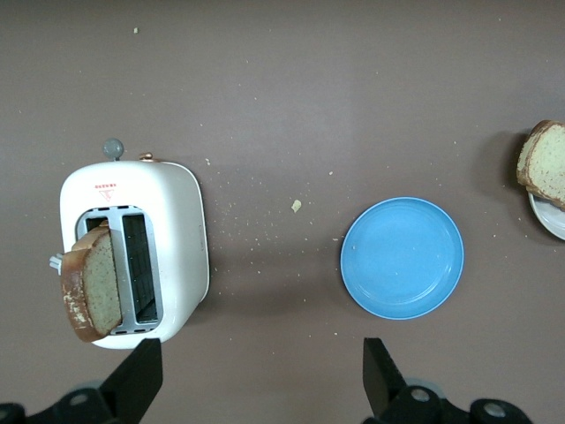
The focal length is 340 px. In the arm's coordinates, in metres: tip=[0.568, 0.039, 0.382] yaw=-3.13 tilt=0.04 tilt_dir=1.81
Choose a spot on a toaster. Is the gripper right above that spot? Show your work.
Toaster: at (147, 198)
Spot straight below the gripper: (277, 223)
Gap right in the image ≈ -0.141 m
Gap up in the image ≈ 0.056 m
Image right, in the arm's axes = (cos(yaw), sin(yaw)) = (cos(-3.13), sin(-3.13)) = (-1.000, -0.012)
Image up, in the arm's axes = (-sin(yaw), cos(yaw)) = (0.012, -1.000)
Move = gap right × image right + gap up × image up = -0.141 × (-1.000, -0.012) + 0.056 × (0.012, -1.000) = (0.142, -0.054) m
Goal = tip + move = (0.568, 0.039) + (0.142, -0.054) = (0.710, -0.015) m
Length of the move = √(0.142² + (-0.054)²) = 0.152 m
Lined up (within 0.02 m)? 0.152 ≥ 0.02, so no
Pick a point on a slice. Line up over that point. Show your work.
Slice: at (89, 282)
Spot straight below the gripper: (277, 223)
Gap right in the image ≈ -0.181 m
Gap up in the image ≈ -0.022 m
Image right, in the arm's axes = (cos(yaw), sin(yaw)) = (cos(-3.13), sin(-3.13)) = (-1.000, -0.012)
Image up, in the arm's axes = (-sin(yaw), cos(yaw)) = (0.012, -1.000)
Move = gap right × image right + gap up × image up = -0.181 × (-1.000, -0.012) + (-0.022) × (0.012, -1.000) = (0.181, 0.024) m
Goal = tip + move = (0.568, 0.039) + (0.181, 0.024) = (0.749, 0.063) m
Length of the move = √(0.181² + 0.024²) = 0.183 m
Lined up already (within 0.02 m)? 0.183 ≥ 0.02, so no
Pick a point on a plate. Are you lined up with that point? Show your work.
Plate: at (403, 255)
Spot straight below the gripper: (277, 223)
Gap right in the image ≈ 0.203 m
Gap up in the image ≈ -0.057 m
Image right, in the arm's axes = (cos(yaw), sin(yaw)) = (cos(-3.13), sin(-3.13)) = (-1.000, -0.012)
Image up, in the arm's axes = (-sin(yaw), cos(yaw)) = (0.012, -1.000)
Move = gap right × image right + gap up × image up = 0.203 × (-1.000, -0.012) + (-0.057) × (0.012, -1.000) = (-0.204, 0.055) m
Goal = tip + move = (0.568, 0.039) + (-0.204, 0.055) = (0.364, 0.094) m
Length of the move = √((-0.204)² + 0.055²) = 0.211 m
Lined up (within 0.02 m)? 0.211 ≥ 0.02, so no
